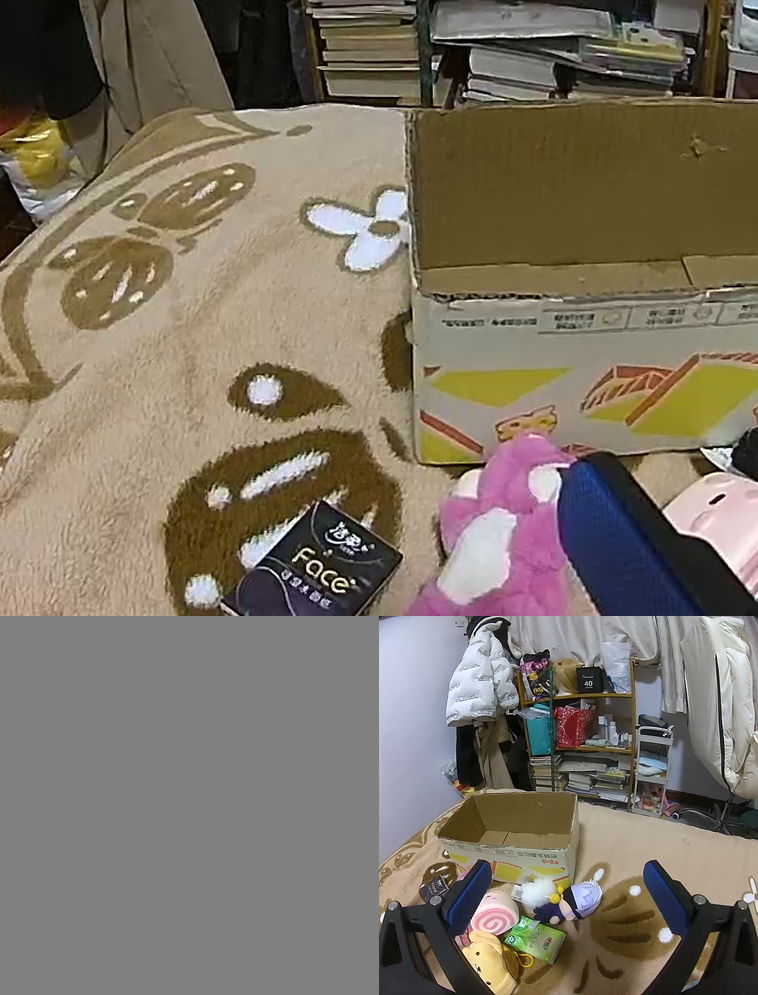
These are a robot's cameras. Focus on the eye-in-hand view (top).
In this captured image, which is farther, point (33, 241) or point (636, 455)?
point (33, 241)

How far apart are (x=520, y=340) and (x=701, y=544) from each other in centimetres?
19.4

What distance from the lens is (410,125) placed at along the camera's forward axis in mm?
353

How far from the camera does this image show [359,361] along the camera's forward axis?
1.276 ft

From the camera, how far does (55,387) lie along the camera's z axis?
415 millimetres

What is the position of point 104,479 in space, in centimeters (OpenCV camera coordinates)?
(-13.3, 8.7, 33.6)

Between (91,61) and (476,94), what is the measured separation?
646 millimetres

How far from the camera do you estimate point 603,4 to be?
1.09 metres

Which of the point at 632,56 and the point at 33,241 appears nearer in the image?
the point at 33,241

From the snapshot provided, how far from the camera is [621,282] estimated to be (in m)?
0.42

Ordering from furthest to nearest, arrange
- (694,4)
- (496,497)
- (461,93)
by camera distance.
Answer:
1. (461,93)
2. (694,4)
3. (496,497)

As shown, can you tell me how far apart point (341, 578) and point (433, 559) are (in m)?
0.05

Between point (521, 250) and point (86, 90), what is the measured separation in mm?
919

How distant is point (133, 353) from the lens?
0.40 m

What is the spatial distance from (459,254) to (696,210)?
148mm

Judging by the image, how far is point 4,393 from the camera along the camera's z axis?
40.9cm

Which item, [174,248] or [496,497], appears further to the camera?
[174,248]

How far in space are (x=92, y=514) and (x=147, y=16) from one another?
98.8 centimetres

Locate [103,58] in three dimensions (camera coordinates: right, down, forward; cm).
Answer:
(-45.0, -41.4, 109.7)

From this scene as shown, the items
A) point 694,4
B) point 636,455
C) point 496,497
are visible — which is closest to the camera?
point 496,497

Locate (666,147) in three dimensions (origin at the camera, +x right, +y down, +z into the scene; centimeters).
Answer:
(16.3, -8.6, 37.9)

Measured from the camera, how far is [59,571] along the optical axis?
298 millimetres

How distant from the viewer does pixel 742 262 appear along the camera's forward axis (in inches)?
16.83
